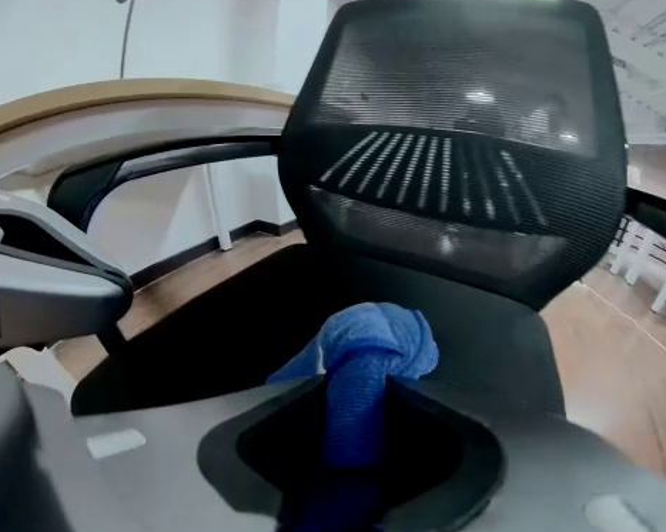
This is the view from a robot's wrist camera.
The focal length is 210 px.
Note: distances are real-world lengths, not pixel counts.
how far between the spot at (342, 183) and the spot at (216, 217)
Tell me briefly. -> Straight line: 1303 mm.
which one closer to camera, the spot at (168, 304) or the spot at (370, 391)? Answer in a sentence. -> The spot at (370, 391) is closer to the camera.
Need to know the nearer one: the blue cloth or the spot at (432, 313). Tell me briefly. -> The blue cloth, it seems.
